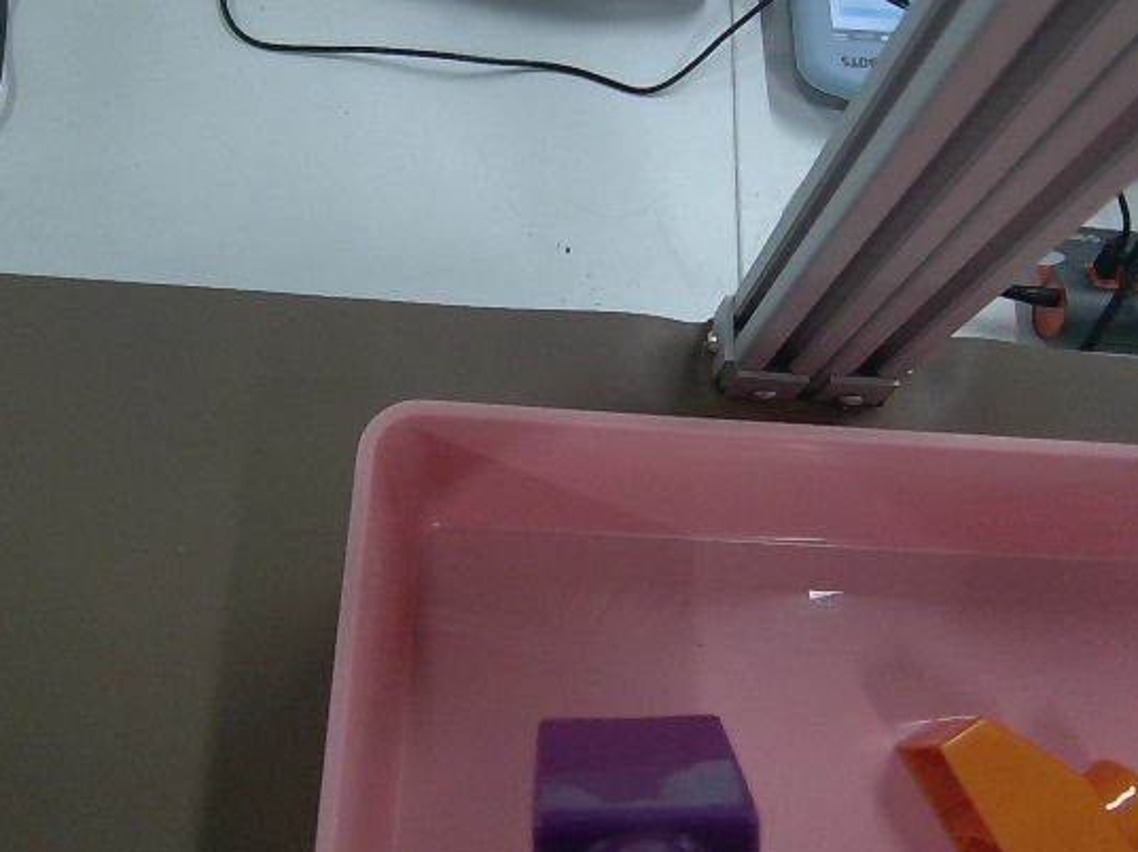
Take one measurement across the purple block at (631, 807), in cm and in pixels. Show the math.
Physical size ≈ 3.2 cm
Edges: (535, 807), (753, 807)
Size in the image = 753 - 535 = 218 px
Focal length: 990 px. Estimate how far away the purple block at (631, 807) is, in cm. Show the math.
Depth = focal length * physical size / size in the image = 990 * 3.2 / 218 = 14.5 cm
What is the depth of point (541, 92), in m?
0.537
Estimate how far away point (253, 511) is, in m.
0.339
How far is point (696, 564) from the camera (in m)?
0.346
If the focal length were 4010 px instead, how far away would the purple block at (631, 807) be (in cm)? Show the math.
Depth = focal length * physical size / size in the image = 4010 * 3.2 / 218 = 58.9 cm
